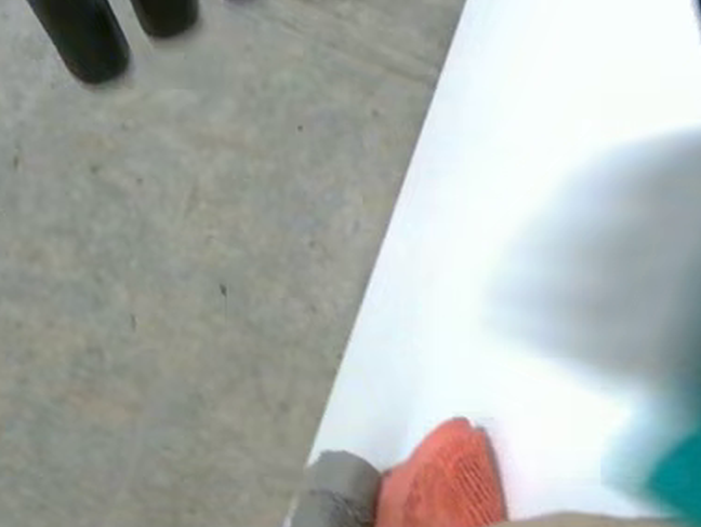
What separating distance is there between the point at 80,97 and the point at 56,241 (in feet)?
0.327

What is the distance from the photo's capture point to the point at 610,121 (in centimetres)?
28.0

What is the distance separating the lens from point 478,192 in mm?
390

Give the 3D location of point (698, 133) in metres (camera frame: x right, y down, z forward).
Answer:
(0.110, -0.041, 0.226)

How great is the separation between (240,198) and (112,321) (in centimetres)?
12.3

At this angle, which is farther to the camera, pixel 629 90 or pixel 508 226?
pixel 508 226

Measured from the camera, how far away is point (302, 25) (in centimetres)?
53.1

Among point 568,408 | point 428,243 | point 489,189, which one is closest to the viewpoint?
point 568,408

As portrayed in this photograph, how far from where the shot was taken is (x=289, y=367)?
1.784 feet

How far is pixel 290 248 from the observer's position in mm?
539

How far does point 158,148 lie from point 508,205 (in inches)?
10.73

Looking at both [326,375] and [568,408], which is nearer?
[568,408]

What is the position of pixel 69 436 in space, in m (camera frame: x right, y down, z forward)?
(-0.192, 0.118, 0.511)

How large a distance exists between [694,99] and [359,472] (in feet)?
0.720

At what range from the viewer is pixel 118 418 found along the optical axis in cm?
51.8

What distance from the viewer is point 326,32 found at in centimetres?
53.5

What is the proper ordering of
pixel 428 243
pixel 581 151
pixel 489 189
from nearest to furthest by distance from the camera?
pixel 581 151 → pixel 489 189 → pixel 428 243

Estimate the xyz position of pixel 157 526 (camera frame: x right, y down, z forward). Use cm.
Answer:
(-13.6, 18.4, 52.9)

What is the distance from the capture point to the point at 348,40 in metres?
0.540

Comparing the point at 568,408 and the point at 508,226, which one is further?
the point at 508,226

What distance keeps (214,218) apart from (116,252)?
7.1cm

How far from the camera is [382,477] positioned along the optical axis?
361 millimetres

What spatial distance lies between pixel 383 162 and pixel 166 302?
0.621 ft
